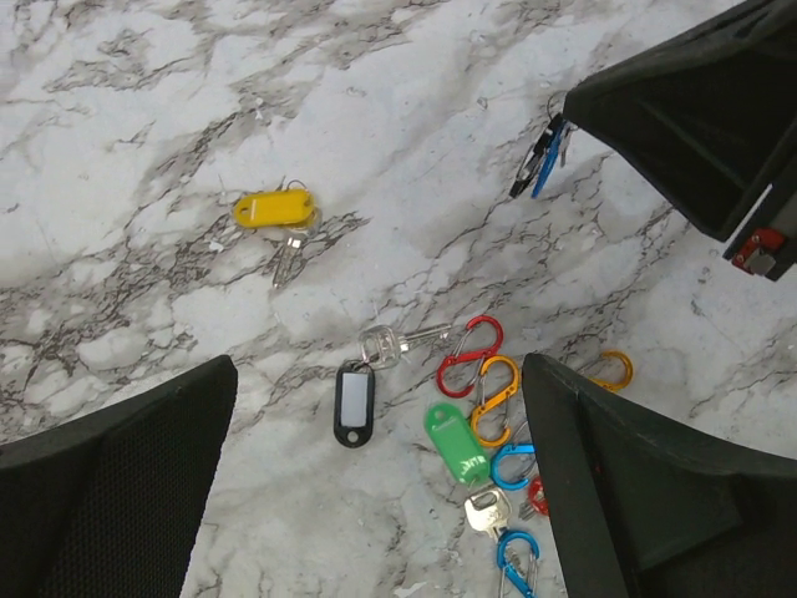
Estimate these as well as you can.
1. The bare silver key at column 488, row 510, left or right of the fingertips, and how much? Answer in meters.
0.055 m right.
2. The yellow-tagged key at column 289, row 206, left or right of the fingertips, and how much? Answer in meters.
0.057 m left.
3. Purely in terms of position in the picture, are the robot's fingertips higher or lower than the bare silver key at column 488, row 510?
Higher.
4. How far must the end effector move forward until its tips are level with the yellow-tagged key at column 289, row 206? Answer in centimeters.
14.5 cm.
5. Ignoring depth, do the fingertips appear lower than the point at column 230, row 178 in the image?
Yes.
